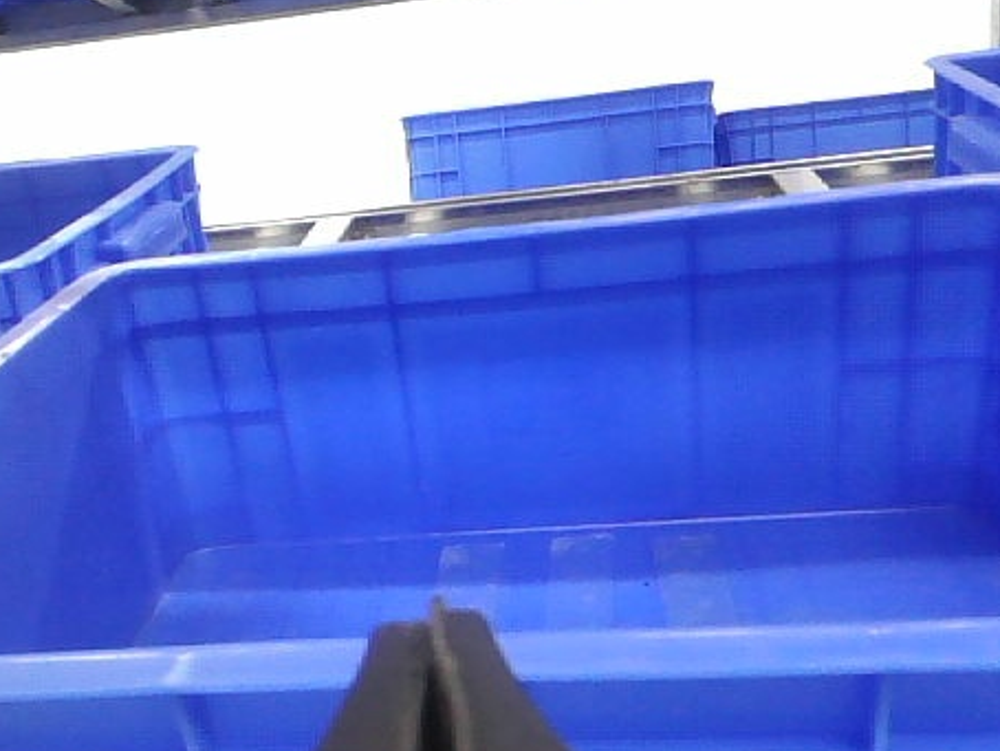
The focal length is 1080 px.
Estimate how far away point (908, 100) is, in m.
1.753
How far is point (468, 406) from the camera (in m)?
0.527
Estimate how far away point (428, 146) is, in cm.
152.3
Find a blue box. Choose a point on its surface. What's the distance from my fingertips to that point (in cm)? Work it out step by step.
Where the fingertips would meet: at (437, 699), depth ≈ 11.7 cm
Blue box: at (633, 131), depth ≈ 148.6 cm
Ahead = object depth − fingertip depth = 148.6 − 11.7 = 136.9 cm
Right of the fingertips ≈ 30.2 cm
Down from the fingertips ≈ -40.2 cm
Total distance = √(ahead² + right² + down²) = √(136.9² + 30.2² + (-40.2)²) = 145.8 cm
